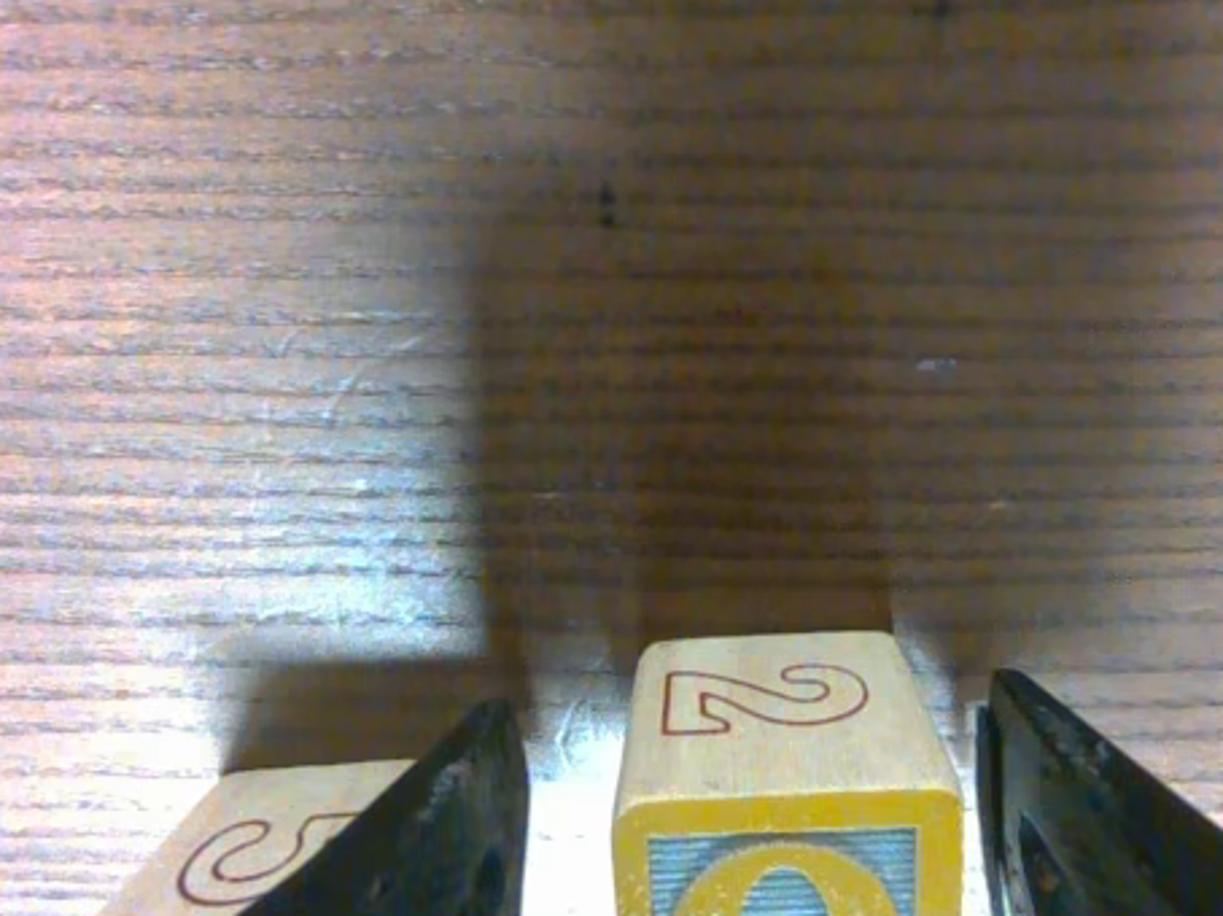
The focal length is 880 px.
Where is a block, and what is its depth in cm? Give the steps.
Pixel: (790, 788)
Opposite edges: (620, 783), (957, 783)
Span in the image = 957 − 620 = 337 px
True span ≈ 2.9 cm
Depth = focal length × true span / span in the image = 880 × 2.9 / 337 = 7.6 cm
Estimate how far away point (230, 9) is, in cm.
8.6
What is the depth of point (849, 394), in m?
0.10
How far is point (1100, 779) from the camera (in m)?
0.07
